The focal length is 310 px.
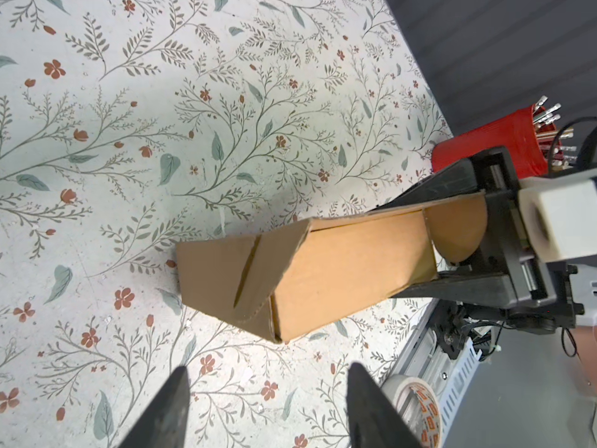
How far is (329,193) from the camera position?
17.04 inches

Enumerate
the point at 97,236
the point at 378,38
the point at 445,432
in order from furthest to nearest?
the point at 378,38
the point at 445,432
the point at 97,236

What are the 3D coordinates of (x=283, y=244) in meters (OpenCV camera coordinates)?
(-0.008, 0.008, 0.145)

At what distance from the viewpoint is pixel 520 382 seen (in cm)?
63.2

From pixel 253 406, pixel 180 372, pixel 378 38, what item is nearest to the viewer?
pixel 180 372

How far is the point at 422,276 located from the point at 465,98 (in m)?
0.597

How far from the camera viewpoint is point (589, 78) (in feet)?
1.863

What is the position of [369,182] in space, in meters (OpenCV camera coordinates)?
(0.104, -0.060, 0.485)

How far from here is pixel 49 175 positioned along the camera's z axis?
0.791ft

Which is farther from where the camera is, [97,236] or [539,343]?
[539,343]

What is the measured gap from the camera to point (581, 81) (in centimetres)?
57.5

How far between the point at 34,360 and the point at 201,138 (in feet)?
0.754

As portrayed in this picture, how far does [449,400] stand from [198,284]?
435 mm

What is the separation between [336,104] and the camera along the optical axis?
474 millimetres

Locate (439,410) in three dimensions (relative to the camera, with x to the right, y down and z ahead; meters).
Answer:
(0.177, 0.221, 0.440)

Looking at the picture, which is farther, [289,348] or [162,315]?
[289,348]

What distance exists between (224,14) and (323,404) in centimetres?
45.1

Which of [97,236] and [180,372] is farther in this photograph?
[97,236]

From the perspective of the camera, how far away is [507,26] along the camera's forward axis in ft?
1.949

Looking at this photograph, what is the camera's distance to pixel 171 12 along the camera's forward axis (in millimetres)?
333

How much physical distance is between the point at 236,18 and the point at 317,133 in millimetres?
176

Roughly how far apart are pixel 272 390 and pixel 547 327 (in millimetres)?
366

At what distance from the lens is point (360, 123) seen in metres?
0.501
